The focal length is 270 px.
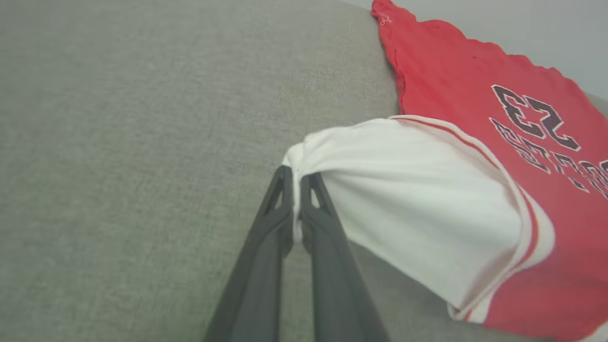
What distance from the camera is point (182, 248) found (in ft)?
0.48

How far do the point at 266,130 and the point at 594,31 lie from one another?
0.72m

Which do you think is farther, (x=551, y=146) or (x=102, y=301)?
(x=551, y=146)

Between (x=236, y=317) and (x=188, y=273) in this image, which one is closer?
(x=236, y=317)

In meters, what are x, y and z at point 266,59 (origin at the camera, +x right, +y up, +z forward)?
(-0.033, 0.099, 0.236)

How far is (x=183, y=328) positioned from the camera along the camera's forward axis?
0.13m

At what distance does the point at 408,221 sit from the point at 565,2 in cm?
65.8

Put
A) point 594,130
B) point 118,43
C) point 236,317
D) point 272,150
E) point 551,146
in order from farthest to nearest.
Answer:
point 594,130 → point 551,146 → point 118,43 → point 272,150 → point 236,317

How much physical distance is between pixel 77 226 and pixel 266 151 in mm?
109

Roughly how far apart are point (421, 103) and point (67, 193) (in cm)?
26.4

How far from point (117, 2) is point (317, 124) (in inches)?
8.83

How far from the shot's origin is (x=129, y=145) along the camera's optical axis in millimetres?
166

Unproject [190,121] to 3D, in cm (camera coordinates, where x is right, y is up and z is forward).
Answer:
(-7.6, 3.4, 18.4)

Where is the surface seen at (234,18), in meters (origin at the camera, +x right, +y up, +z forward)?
(-0.069, 0.152, 0.263)

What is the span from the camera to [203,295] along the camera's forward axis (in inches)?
5.42

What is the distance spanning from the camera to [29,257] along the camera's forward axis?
0.421 ft

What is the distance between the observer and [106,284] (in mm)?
130

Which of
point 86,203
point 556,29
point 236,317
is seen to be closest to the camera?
point 236,317

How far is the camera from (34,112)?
0.17m

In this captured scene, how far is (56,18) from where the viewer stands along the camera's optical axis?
216 millimetres

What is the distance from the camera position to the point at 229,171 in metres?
0.17

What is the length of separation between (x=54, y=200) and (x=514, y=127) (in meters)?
0.37

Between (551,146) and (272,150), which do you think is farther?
(551,146)
